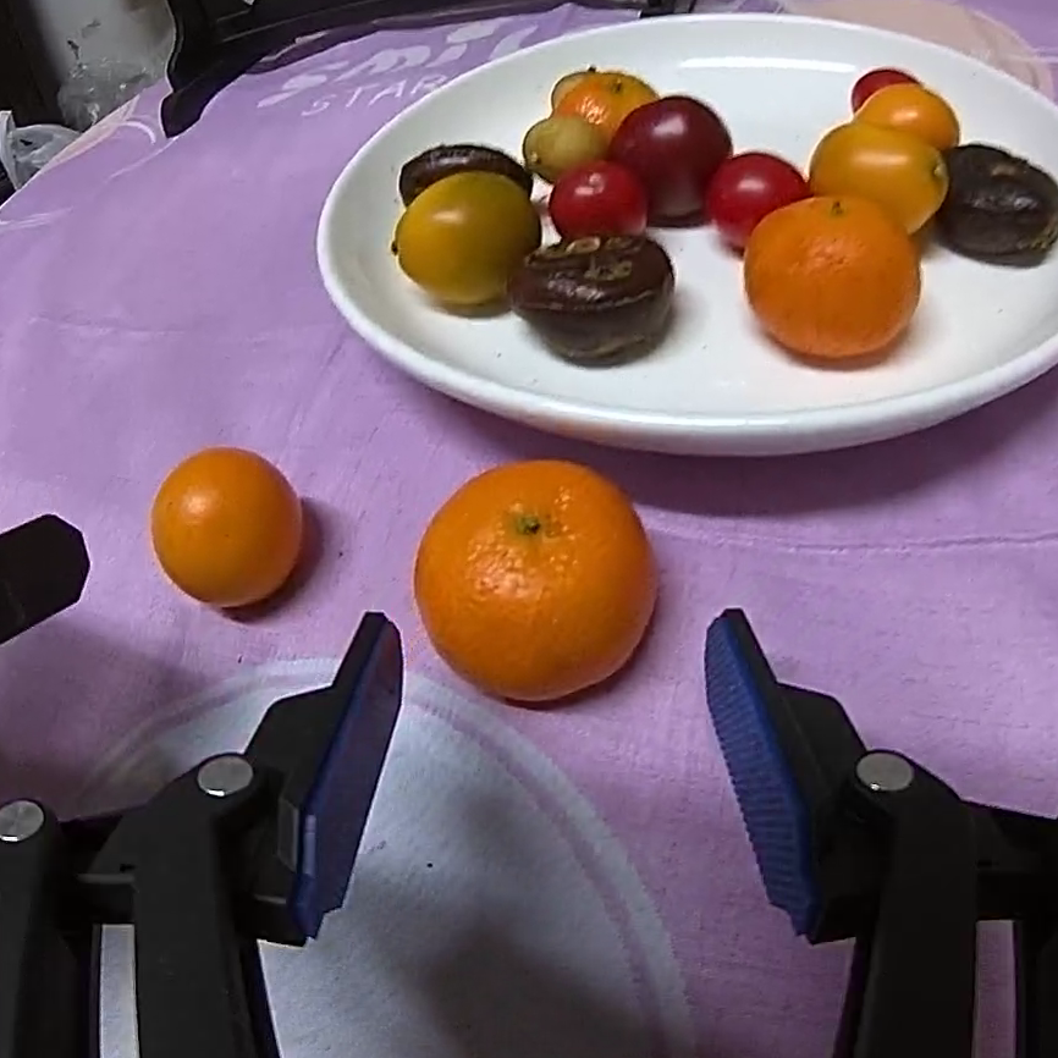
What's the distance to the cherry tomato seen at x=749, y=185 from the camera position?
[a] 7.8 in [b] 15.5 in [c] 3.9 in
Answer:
a
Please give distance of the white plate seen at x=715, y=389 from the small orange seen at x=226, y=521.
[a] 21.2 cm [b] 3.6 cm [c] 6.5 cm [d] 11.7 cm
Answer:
d
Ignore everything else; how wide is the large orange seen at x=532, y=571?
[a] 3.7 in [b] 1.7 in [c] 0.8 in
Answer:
b
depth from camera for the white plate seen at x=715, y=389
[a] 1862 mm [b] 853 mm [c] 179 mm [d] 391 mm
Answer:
c
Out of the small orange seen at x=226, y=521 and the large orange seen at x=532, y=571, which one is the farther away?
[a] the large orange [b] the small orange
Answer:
b
